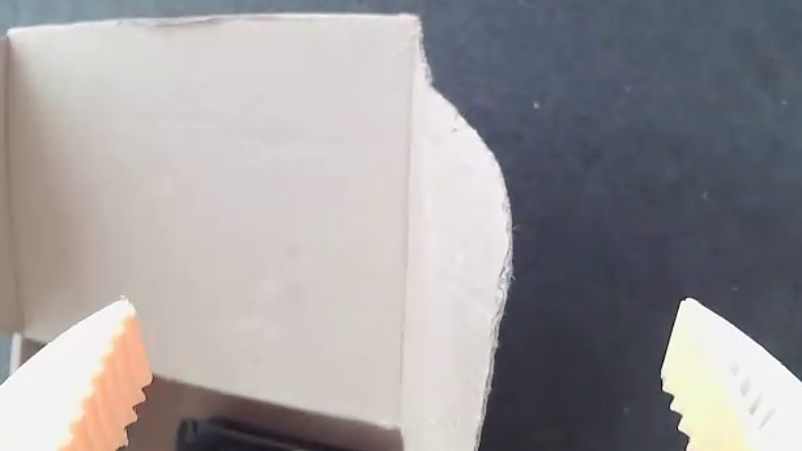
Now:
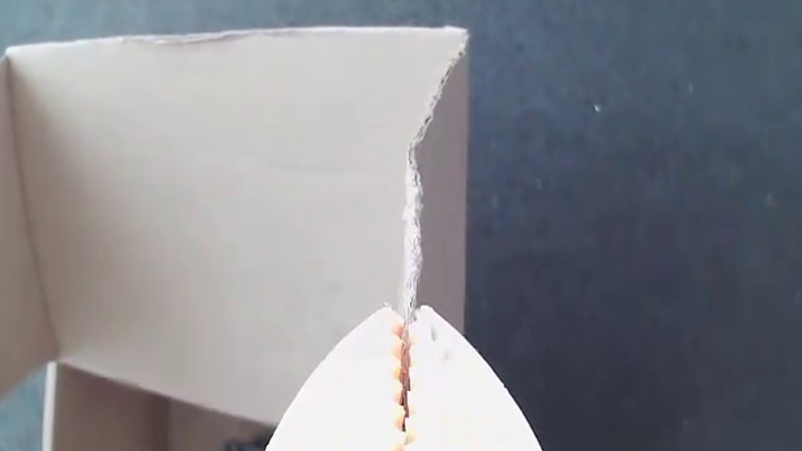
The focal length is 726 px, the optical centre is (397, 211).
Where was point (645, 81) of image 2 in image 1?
[583, 82]
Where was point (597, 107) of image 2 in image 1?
[536, 105]
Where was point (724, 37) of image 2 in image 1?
[662, 40]
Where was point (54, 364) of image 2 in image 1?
[19, 337]
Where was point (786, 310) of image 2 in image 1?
[722, 301]
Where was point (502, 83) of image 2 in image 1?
[444, 82]
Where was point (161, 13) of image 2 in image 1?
[121, 13]
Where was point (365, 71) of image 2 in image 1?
[316, 61]
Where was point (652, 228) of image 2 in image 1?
[587, 221]
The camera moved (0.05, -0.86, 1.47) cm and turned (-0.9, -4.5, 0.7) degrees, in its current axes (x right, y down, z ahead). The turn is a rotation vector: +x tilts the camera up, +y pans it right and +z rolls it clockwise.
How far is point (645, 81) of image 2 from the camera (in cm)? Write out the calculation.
Same point in image 1: (583, 82)
Lens distortion: too large to triangulate
Depth by eye ≈ 30.2 cm
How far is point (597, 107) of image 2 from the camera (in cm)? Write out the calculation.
Same point in image 1: (536, 105)
Lens distortion: too large to triangulate
Depth by eye ≈ 30.7 cm
